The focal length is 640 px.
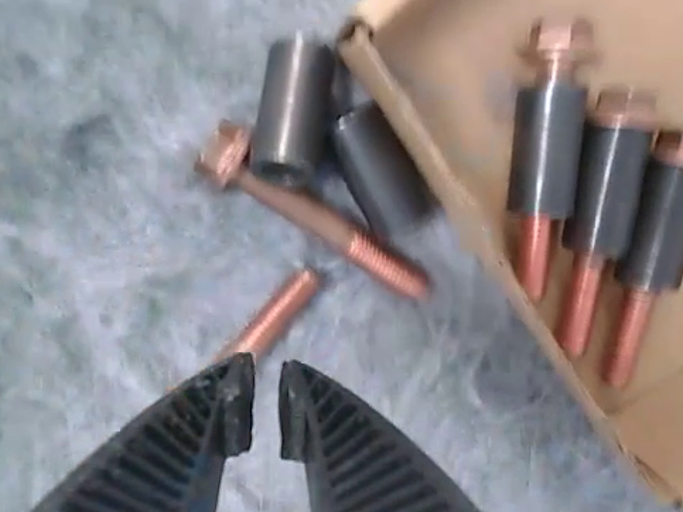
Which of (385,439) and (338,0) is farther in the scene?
(338,0)

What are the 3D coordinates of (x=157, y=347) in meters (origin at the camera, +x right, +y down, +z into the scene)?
(-0.051, 0.025, 0.175)

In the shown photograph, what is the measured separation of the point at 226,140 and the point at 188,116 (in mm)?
14

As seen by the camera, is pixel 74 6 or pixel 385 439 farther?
pixel 74 6

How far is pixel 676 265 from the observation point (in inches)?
7.00

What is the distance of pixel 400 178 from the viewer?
0.552 ft

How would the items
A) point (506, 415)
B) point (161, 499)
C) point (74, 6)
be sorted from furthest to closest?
1. point (506, 415)
2. point (74, 6)
3. point (161, 499)

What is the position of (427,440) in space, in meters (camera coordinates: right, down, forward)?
(0.026, 0.055, 0.190)

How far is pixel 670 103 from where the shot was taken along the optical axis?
184mm

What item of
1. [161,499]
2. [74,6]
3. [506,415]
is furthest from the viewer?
[506,415]

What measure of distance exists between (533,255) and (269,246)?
0.073m

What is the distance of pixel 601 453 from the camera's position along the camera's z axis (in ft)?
0.646

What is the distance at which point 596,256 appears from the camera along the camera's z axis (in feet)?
0.587

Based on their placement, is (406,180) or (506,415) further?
(506,415)

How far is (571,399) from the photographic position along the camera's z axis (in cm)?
19.4

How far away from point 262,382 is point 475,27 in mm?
114

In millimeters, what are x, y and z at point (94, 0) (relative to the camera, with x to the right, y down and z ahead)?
(-63, -65, 162)

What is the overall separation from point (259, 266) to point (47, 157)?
0.205 ft

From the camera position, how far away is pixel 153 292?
0.173m

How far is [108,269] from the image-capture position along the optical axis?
0.171 metres

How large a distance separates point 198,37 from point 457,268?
0.095 metres

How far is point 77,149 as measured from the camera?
0.166 metres

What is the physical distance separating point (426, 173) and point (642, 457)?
9.9 cm
